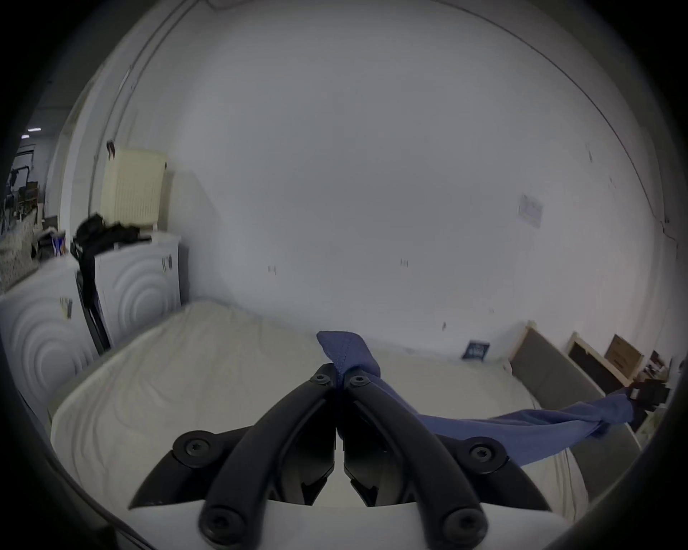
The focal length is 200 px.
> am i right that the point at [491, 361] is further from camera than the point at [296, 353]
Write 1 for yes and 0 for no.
1
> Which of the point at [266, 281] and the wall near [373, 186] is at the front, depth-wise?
wall near [373, 186]
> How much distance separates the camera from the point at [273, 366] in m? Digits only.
0.708
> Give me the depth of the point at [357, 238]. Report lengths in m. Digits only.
0.937
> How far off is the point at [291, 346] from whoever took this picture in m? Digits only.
0.854
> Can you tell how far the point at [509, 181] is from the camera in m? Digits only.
0.768
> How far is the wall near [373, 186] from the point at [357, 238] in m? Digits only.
0.254
